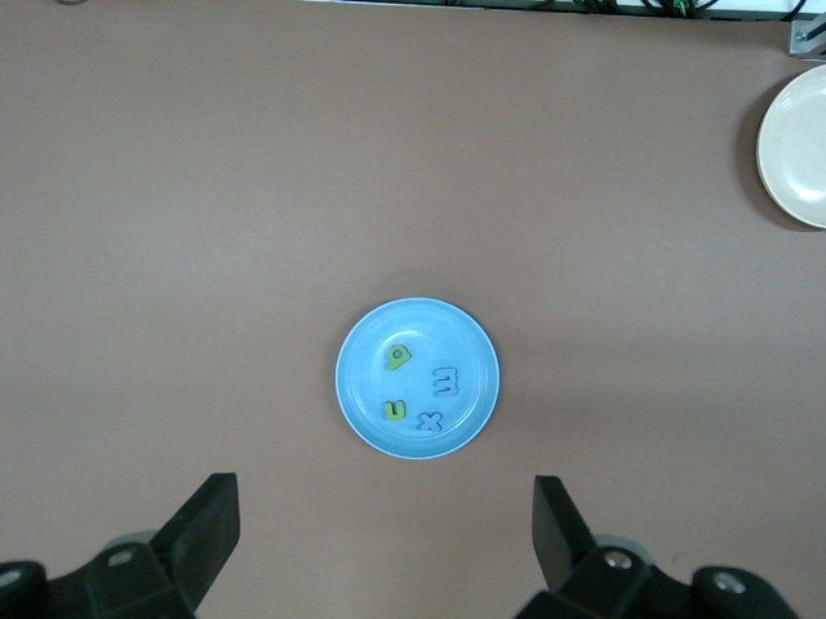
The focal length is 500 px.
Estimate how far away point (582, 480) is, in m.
0.642
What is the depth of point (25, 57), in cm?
61.3
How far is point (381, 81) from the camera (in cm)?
61.9
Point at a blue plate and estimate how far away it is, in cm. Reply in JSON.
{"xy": [417, 368], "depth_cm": 62.9}
